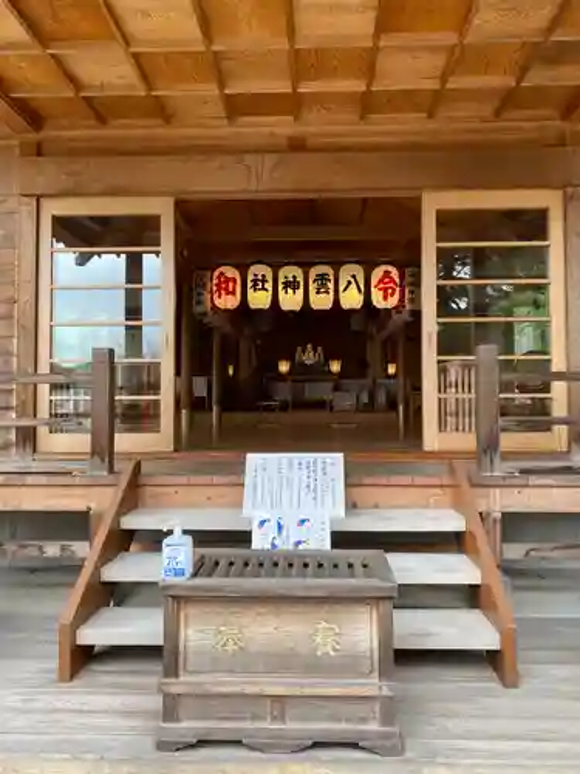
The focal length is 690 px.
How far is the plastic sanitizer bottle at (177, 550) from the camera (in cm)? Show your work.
Edge pixels: (178, 525), (176, 580)
Real size ≈ 19.8 cm
Size in the image = √((178 − 176)² + (580 − 525)²) = 55 px
Distance = focal length × real size ÷ size in the image = 690 × 19.8 ÷ 55 = 248.4 cm
